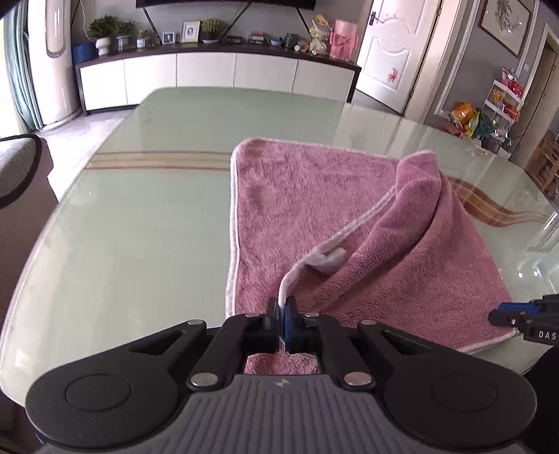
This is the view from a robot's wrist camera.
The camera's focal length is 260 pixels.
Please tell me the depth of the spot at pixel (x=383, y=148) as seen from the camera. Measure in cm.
about 46.5 cm
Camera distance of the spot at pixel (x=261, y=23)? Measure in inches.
about 53.8 in
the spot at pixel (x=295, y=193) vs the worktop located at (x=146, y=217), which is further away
the spot at pixel (x=295, y=193)
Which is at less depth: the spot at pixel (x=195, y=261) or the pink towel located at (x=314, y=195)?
the spot at pixel (x=195, y=261)
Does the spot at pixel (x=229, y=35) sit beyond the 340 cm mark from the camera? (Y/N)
N
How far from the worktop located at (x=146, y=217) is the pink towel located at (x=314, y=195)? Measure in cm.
about 20.2 cm
